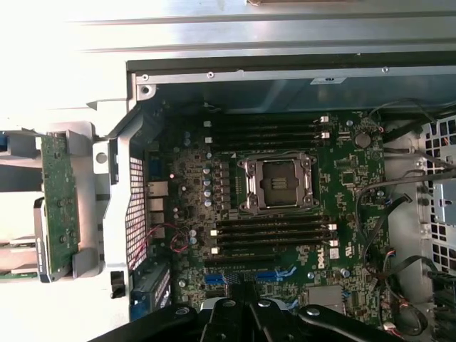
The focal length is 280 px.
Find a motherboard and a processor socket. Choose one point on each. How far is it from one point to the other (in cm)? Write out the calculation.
Motherboard: pixel (335, 178), depth ≈ 36.5 cm
Processor socket: pixel (277, 184), depth ≈ 36.0 cm
Gap in the image plane ≈ 7.7 cm
Depth gap = 36.5 - 36.0 = 0.5 cm
Total distance = √(gap in the image plane² + depth gap²) = √(7.7² + 0.5²) = 7.7 cm
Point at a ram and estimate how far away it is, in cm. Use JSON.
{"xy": [274, 229], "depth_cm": 35.8}
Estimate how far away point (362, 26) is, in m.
0.389
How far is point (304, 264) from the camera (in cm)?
36.0
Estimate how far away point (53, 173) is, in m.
0.304
